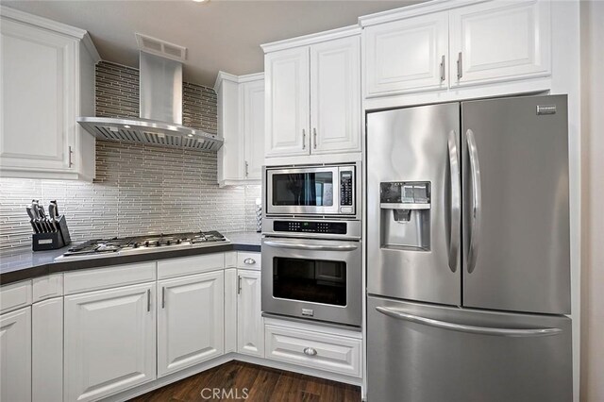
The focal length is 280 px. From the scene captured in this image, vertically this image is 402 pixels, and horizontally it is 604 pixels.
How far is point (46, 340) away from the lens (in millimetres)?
1446

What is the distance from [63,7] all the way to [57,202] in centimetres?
129

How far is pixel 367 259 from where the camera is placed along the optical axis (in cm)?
162

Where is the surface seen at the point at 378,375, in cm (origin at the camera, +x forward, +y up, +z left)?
(154, -97, -43)

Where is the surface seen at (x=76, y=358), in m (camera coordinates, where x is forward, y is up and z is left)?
(1.55, -0.88, 1.26)

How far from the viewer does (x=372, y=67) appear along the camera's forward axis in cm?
173

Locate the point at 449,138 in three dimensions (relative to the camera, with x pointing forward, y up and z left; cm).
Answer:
(141, 32, -75)

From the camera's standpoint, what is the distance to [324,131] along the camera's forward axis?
1.93 metres

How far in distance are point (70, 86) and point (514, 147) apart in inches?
104

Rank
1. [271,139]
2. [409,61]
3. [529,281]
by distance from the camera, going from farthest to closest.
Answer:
[271,139], [409,61], [529,281]

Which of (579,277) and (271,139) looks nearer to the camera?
(579,277)

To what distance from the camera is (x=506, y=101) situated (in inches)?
52.5

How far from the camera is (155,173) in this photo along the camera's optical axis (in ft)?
8.19

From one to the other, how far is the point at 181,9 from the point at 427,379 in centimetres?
251

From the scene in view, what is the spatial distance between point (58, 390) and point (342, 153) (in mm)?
2108

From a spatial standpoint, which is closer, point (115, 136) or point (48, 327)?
point (48, 327)

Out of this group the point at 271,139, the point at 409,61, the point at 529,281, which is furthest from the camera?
the point at 271,139

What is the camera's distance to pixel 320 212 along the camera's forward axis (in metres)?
1.86

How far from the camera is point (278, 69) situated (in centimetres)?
205

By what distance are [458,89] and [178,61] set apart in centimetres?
209

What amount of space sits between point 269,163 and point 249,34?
907mm

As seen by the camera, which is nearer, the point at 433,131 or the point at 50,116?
the point at 433,131

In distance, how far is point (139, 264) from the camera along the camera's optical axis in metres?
1.75
